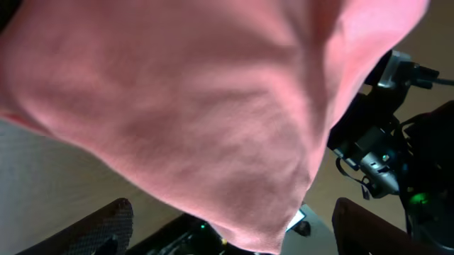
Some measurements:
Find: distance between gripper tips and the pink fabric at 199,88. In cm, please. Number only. 5.3
